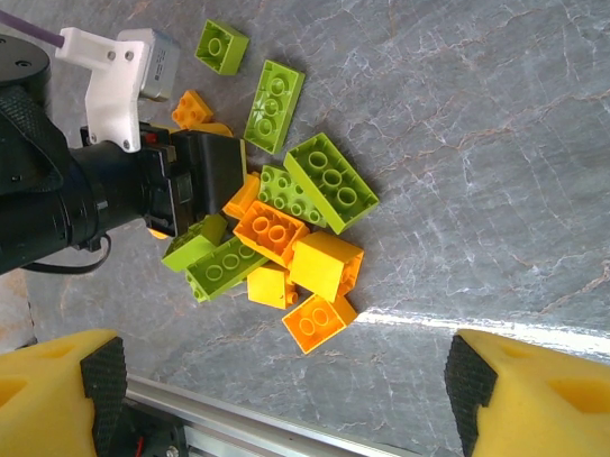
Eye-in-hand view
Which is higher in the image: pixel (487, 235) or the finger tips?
Pixel (487, 235).
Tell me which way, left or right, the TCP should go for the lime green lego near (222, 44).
Left.
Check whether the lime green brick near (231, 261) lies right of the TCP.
No.
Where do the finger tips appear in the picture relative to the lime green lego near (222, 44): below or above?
Below.
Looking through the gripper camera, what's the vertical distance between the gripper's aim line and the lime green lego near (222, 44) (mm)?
22mm up.
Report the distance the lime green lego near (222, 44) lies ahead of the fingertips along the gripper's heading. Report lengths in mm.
281mm.
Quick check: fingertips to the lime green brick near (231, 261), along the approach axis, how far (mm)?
221mm.
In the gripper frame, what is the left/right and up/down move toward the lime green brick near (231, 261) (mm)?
41mm left / 137mm down.
